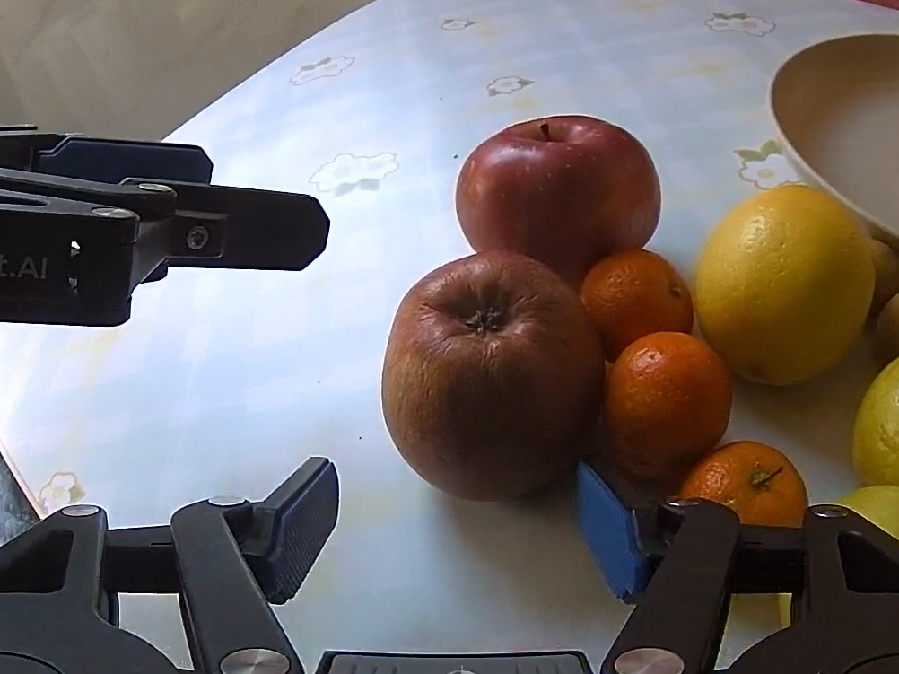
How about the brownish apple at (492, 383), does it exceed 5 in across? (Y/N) N
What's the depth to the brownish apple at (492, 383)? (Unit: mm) approx. 155 mm
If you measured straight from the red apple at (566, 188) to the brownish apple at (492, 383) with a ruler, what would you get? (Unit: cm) approx. 7.5 cm
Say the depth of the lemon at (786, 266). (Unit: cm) approx. 16.4 cm
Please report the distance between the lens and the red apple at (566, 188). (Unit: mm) approx. 200 mm
